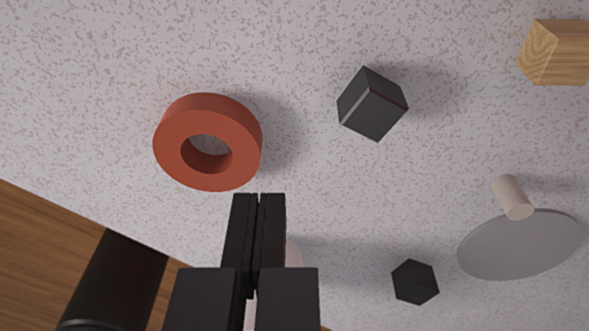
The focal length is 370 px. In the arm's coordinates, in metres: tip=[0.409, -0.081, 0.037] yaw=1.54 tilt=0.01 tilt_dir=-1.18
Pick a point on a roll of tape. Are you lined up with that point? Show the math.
Roll of tape: at (217, 122)
Going straight down, the gripper lands at: (274, 89)
Offset right in the picture ≈ -0.033 m
Offset up in the picture ≈ -0.010 m
Picture right, in the arm's axes = (cos(yaw), sin(yaw)) = (cos(1.54), sin(1.54)) = (0.031, 1.000)
Picture up, in the arm's axes = (-sin(yaw), cos(yaw)) = (-1.000, 0.031)
Move = offset right × picture right + offset up × picture up = -0.033 × (0.031, 1.000) + (-0.010) × (-1.000, 0.031) = (0.009, -0.033) m
Goal = tip + move = (0.409, -0.081) + (0.009, -0.033) = (0.418, -0.114) m
Distance to move = √(0.009² + (-0.033)²) = 0.034 m
Lined up (within 0.02 m)? 0.034 ≥ 0.02, so no
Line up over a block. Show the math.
Block: at (371, 105)
Going straight down, the gripper lands at: (274, 89)
Offset right in the picture ≈ 0.052 m
Offset up in the picture ≈ 0.006 m, after correcting for the viewing angle (in raw pixels, the point is below the landing spot)
Picture right, in the arm's axes = (cos(yaw), sin(yaw)) = (cos(1.54), sin(1.54)) = (0.031, 1.000)
Picture up, in the arm's axes = (-sin(yaw), cos(yaw)) = (-1.000, 0.031)
Move = offset right × picture right + offset up × picture up = 0.052 × (0.031, 1.000) + 0.006 × (-1.000, 0.031) = (-0.004, 0.052) m
Goal = tip + move = (0.409, -0.081) + (-0.004, 0.052) = (0.405, -0.029) m
Distance to move = √((-0.004)² + 0.052²) = 0.052 m
Lined up already (within 0.02 m)? 0.052 ≥ 0.02, so no
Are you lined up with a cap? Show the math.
Cap: at (511, 196)
Going straight down, the gripper lands at: (274, 89)
Offset right in the picture ≈ 0.153 m
Offset up in the picture ≈ -0.069 m
Picture right, in the arm's axes = (cos(yaw), sin(yaw)) = (cos(1.54), sin(1.54)) = (0.031, 1.000)
Picture up, in the arm's axes = (-sin(yaw), cos(yaw)) = (-1.000, 0.031)
Move = offset right × picture right + offset up × picture up = 0.153 × (0.031, 1.000) + (-0.069) × (-1.000, 0.031) = (0.074, 0.151) m
Goal = tip + move = (0.409, -0.081) + (0.074, 0.151) = (0.483, 0.070) m
Distance to move = √(0.074² + 0.151²) = 0.168 m
Lined up (within 0.02 m)? 0.168 ≥ 0.02, so no
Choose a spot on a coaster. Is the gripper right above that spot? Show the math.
Coaster: at (519, 246)
Going straight down, the gripper lands at: (274, 89)
Offset right in the picture ≈ 0.194 m
Offset up in the picture ≈ -0.145 m
Picture right, in the arm's axes = (cos(yaw), sin(yaw)) = (cos(1.54), sin(1.54)) = (0.031, 1.000)
Picture up, in the arm's axes = (-sin(yaw), cos(yaw)) = (-1.000, 0.031)
Move = offset right × picture right + offset up × picture up = 0.194 × (0.031, 1.000) + (-0.145) × (-1.000, 0.031) = (0.151, 0.190) m
Goal = tip + move = (0.409, -0.081) + (0.151, 0.190) = (0.560, 0.109) m
Distance to move = √(0.151² + 0.190²) = 0.243 m
Lined up (within 0.02 m)? 0.243 ≥ 0.02, so no
